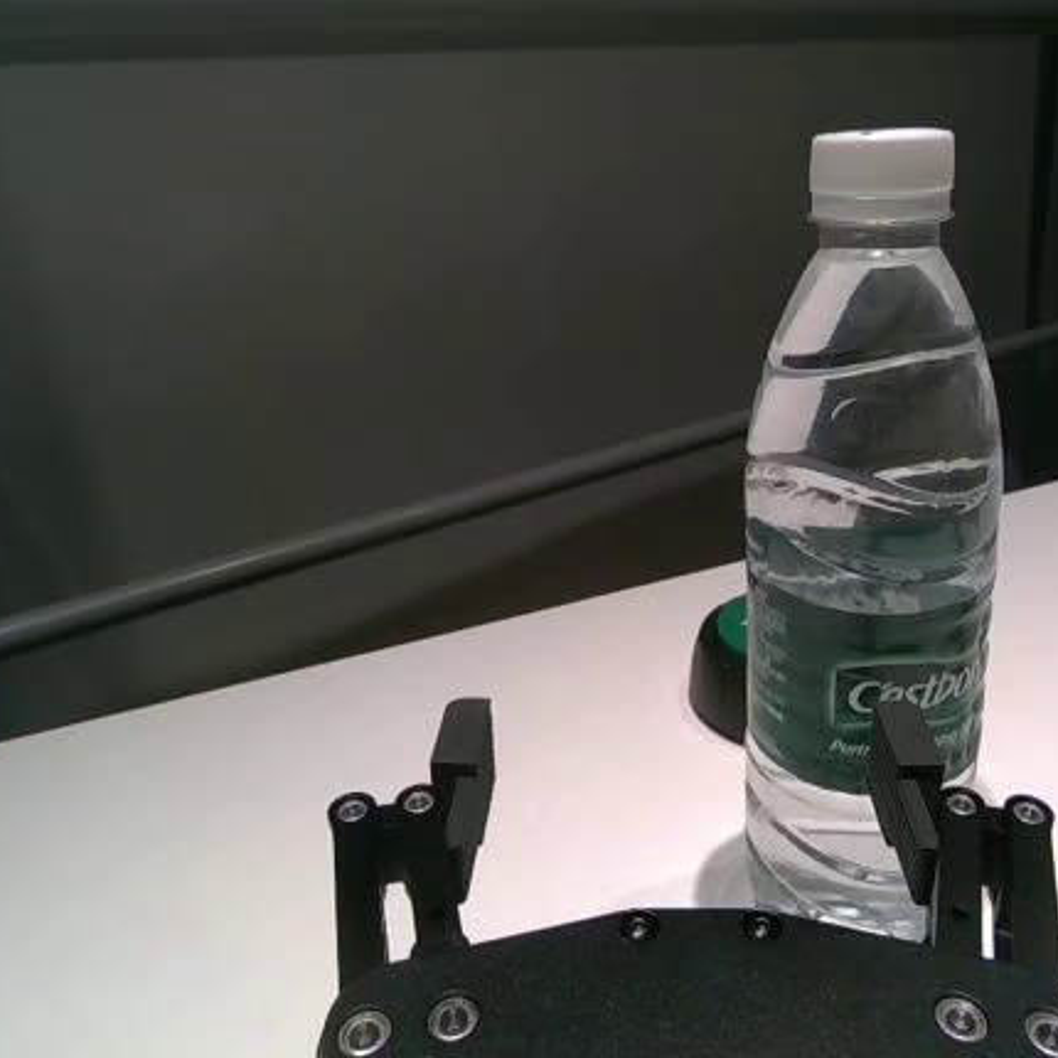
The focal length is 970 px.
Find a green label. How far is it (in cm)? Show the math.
Position in the image: (823, 665)
Edge pixels: (750, 682), (983, 700)
Size in pixels = sqrt((983 - 750)^2 + (700 - 682)^2) = 234 px
Actual size: about 5.9 cm
Distance from the camera = focal length * actual size / size in pixels = 970 * 5.9 / 234 = 24.5 cm
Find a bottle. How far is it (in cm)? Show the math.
Position in the image: (872, 481)
Edge pixels: (746, 532), (995, 532)
Size in pixels = 995 - 746 = 249 px
Actual size: about 5.8 cm
Distance from the camera = focal length * actual size / size in pixels = 970 * 5.8 / 249 = 22.6 cm
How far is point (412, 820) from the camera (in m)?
0.145
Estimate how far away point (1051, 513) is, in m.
0.550
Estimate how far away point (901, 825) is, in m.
0.149
